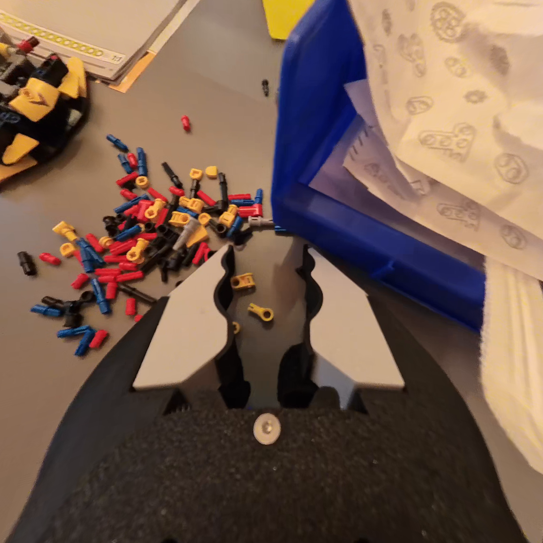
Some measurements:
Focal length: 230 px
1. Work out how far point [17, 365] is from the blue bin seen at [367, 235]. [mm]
207 millimetres.
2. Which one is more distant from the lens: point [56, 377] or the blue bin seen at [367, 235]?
Point [56, 377].
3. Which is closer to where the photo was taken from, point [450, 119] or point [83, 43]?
Point [450, 119].
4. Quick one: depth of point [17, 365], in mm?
133 millimetres.
